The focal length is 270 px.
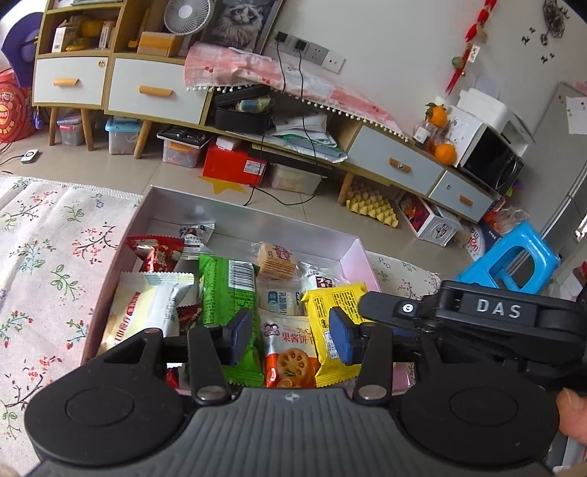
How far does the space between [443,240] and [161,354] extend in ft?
4.92

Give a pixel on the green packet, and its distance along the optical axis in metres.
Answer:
[228,294], 0.193 metres

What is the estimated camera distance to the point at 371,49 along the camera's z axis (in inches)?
35.73

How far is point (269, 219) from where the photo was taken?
295mm

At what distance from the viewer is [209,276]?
202mm

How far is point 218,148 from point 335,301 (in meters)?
0.84

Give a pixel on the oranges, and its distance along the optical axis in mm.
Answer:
(445,152), 992 mm

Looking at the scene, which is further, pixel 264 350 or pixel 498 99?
pixel 498 99

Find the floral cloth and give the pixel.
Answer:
[48, 253]

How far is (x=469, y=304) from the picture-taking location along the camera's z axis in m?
0.10

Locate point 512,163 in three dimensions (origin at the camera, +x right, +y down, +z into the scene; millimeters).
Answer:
(1105, -426, 979)

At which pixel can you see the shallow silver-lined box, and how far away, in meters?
(257,220), 0.294 meters

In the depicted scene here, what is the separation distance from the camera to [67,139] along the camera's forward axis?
0.76 meters

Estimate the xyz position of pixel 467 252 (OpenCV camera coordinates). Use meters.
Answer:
(1.089, 0.018, 1.434)

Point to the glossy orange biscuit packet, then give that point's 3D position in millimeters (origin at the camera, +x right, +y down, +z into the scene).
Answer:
[290,352], at (0, 75, 190)

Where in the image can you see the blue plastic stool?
(513, 261)

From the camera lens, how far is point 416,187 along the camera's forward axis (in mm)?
1104

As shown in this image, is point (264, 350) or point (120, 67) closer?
point (264, 350)

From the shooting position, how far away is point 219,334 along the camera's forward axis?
0.319 feet

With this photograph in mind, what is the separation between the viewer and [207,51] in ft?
2.28

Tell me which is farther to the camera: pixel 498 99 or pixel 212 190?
pixel 498 99

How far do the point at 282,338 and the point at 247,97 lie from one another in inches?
31.36

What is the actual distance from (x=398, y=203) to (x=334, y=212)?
560mm
